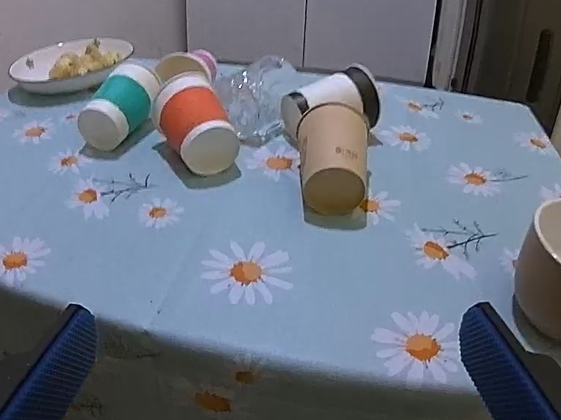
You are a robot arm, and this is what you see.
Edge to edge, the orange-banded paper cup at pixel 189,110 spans 64 millimetres.
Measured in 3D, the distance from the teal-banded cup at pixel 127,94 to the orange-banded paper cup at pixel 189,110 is 94 millimetres.
